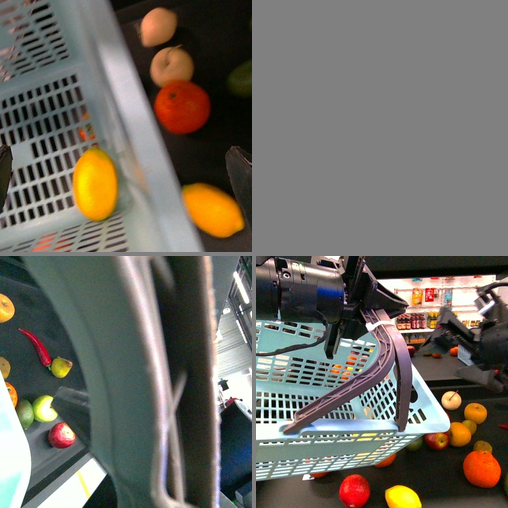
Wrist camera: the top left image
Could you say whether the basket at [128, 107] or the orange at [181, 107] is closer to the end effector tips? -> the basket
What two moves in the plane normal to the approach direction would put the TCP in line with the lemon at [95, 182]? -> left by 0.008 meters, then down by 0.177 meters
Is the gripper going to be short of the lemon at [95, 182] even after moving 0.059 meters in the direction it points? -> yes
